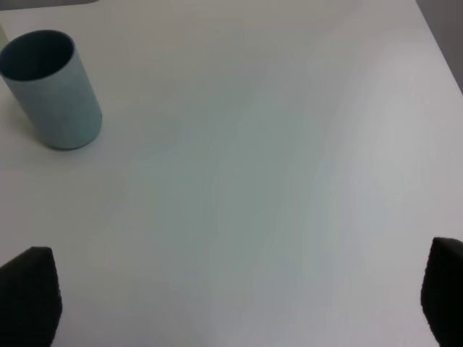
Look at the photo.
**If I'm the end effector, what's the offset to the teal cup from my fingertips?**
186 mm left; 6 mm up; 336 mm forward

